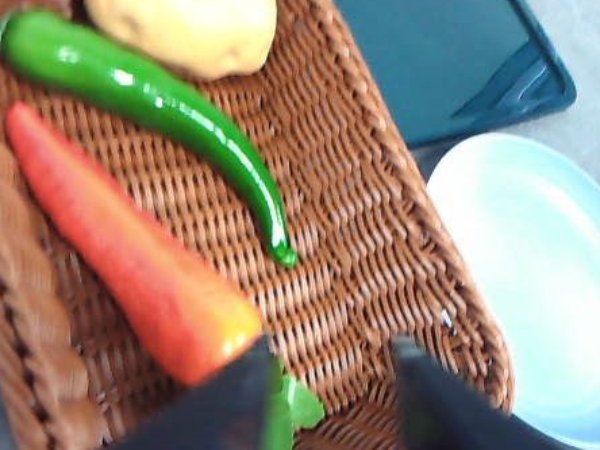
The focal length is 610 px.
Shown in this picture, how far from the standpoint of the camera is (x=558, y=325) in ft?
1.270

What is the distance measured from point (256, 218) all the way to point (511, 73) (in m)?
0.287

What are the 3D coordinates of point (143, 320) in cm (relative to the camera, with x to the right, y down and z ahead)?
(-6.0, 3.7, 24.2)

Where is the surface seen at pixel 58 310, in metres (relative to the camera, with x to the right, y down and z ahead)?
(-0.093, 0.033, 0.243)

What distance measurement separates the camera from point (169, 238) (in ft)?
0.851

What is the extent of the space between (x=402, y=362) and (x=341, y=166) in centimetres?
22.6

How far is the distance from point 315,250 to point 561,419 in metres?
0.179

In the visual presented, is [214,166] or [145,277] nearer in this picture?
[145,277]

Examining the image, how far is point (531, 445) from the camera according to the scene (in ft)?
0.230

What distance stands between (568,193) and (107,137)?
0.319 metres

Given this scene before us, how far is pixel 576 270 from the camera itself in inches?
16.36

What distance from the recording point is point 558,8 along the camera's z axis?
0.571m

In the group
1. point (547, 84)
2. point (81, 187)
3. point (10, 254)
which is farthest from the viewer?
point (547, 84)

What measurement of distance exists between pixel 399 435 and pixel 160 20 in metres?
0.247

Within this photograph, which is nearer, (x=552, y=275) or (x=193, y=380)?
(x=193, y=380)

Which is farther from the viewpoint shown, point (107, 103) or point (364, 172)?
point (364, 172)

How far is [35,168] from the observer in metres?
0.256

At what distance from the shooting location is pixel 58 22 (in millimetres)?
271

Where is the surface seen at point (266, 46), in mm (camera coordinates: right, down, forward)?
(-17, -94, 326)

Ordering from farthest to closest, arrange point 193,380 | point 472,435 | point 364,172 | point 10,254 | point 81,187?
point 364,172
point 81,187
point 193,380
point 10,254
point 472,435

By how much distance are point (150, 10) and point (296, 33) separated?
0.085 metres

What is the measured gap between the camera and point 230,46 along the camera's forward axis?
306 mm

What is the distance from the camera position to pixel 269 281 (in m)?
0.302
